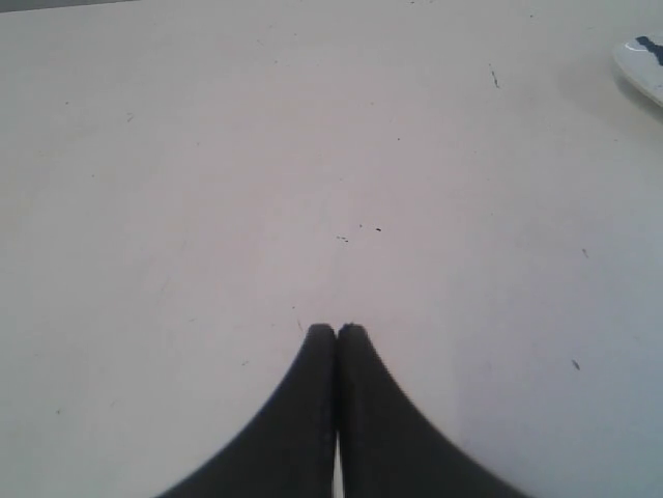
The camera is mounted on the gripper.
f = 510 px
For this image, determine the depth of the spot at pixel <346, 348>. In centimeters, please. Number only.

10.3

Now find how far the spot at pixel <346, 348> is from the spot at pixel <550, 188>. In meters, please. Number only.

0.276

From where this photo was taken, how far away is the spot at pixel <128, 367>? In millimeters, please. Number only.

270

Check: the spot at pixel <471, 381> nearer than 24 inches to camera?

yes

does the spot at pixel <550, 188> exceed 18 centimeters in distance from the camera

yes

